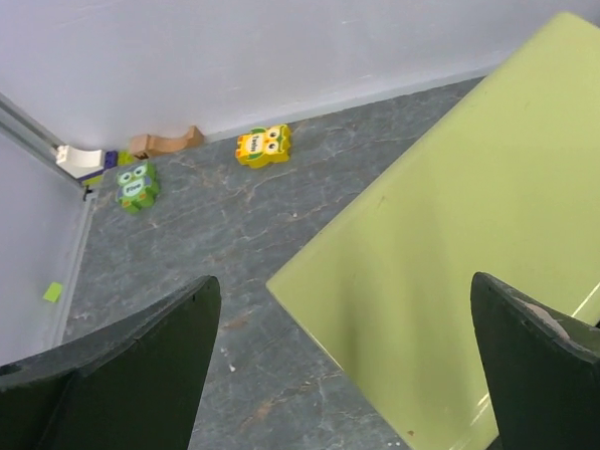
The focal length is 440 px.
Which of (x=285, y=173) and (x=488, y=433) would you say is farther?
(x=285, y=173)

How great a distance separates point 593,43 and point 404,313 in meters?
0.22

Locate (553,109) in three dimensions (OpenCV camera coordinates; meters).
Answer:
(0.158, -0.072, 0.255)

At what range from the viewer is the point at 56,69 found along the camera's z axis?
0.58m

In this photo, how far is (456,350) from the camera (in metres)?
0.22

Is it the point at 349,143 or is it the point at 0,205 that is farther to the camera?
the point at 0,205

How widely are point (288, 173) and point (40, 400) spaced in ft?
1.66

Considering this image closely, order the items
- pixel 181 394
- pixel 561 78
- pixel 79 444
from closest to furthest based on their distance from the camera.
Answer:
1. pixel 79 444
2. pixel 181 394
3. pixel 561 78

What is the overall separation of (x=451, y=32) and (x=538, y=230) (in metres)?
0.38

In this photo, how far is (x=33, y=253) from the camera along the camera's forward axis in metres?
0.65

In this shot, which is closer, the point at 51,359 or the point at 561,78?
the point at 51,359

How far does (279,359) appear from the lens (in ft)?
1.47

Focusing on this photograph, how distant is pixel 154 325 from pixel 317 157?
1.553 feet

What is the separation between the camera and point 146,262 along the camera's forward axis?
0.57m

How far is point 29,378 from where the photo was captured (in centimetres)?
7.1

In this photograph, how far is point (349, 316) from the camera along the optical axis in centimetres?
23.9

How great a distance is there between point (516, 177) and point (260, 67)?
0.41 meters

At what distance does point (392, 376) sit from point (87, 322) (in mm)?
455

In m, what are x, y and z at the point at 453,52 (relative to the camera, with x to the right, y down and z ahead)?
(0.197, -0.221, 0.538)

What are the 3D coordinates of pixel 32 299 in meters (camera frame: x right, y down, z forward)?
(-0.361, 0.103, 0.632)

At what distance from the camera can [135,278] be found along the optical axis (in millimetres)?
566

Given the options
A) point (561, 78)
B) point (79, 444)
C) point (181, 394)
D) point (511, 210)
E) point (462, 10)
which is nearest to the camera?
point (79, 444)

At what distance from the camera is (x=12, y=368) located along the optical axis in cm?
8.2
